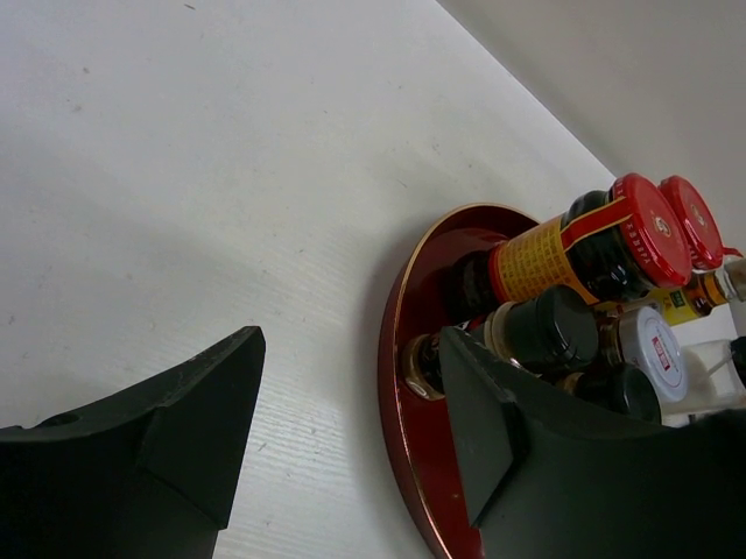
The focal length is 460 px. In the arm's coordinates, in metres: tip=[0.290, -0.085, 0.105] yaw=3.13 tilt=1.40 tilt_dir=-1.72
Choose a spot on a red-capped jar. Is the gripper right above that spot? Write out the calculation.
Red-capped jar: pixel (692, 212)
Where the gripper would land: (235, 391)
Gap right in the picture ~ 0.224 m
Gap up in the picture ~ 0.117 m
Picture right, in the arm's axes = (cos(yaw), sin(yaw)) = (cos(3.13), sin(3.13)) = (-1.000, 0.012)
Picture up, in the arm's axes = (-sin(yaw), cos(yaw)) = (-0.012, -1.000)
Move = gap right * picture right + gap up * picture up = 0.224 * (-1.000, 0.012) + 0.117 * (-0.012, -1.000) = (-0.225, -0.114) m
Target = tip + move = (0.290, -0.085) + (-0.225, -0.114) = (0.065, -0.199) m
Length of the move = sqrt((-0.225)**2 + (-0.114)**2) = 0.252 m
Lined up (within 0.02 m)? 0.252 >= 0.02, so no
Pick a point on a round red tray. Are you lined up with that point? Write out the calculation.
Round red tray: pixel (415, 422)
Where the gripper would land: (235, 391)
Gap right in the picture ~ 0.111 m
Gap up in the picture ~ -0.003 m
Picture right, in the arm's axes = (cos(yaw), sin(yaw)) = (cos(3.13), sin(3.13)) = (-1.000, 0.012)
Picture up, in the arm's axes = (-sin(yaw), cos(yaw)) = (-0.012, -1.000)
Move = gap right * picture right + gap up * picture up = 0.111 * (-1.000, 0.012) + (-0.003) * (-0.012, -1.000) = (-0.111, 0.004) m
Target = tip + move = (0.290, -0.085) + (-0.111, 0.004) = (0.179, -0.081) m
Length of the move = sqrt((-0.111)**2 + 0.004**2) = 0.111 m
Lined up (within 0.02 m)? 0.111 >= 0.02, so no
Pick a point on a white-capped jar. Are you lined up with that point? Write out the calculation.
White-capped jar: pixel (638, 338)
Where the gripper would land: (235, 391)
Gap right in the picture ~ 0.203 m
Gap up in the picture ~ 0.041 m
Picture right, in the arm's axes = (cos(yaw), sin(yaw)) = (cos(3.13), sin(3.13)) = (-1.000, 0.012)
Picture up, in the arm's axes = (-sin(yaw), cos(yaw)) = (-0.012, -1.000)
Move = gap right * picture right + gap up * picture up = 0.203 * (-1.000, 0.012) + 0.041 * (-0.012, -1.000) = (-0.203, -0.039) m
Target = tip + move = (0.290, -0.085) + (-0.203, -0.039) = (0.087, -0.124) m
Length of the move = sqrt((-0.203)**2 + (-0.039)**2) = 0.207 m
Lined up (within 0.02 m)? 0.207 >= 0.02, so no
